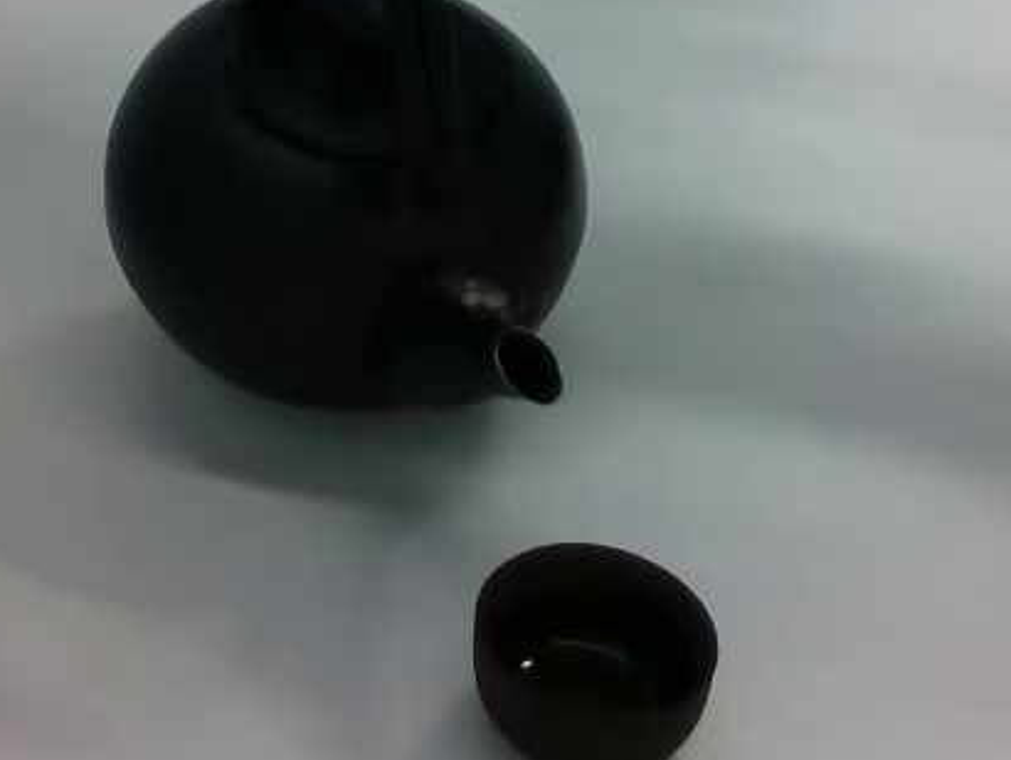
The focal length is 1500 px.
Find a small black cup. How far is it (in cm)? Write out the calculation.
Pixel: (593, 640)
Endpoints: (474, 662), (716, 662)
Span in the image = 716 - 474 = 242 px
Physical span ≈ 5.0 cm
Distance from the camera = focal length × physical span / span in the image = 1500 × 5.0 / 242 = 31.0 cm
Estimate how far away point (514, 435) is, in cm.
42.4
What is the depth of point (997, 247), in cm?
52.4
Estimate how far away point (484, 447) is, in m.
0.419
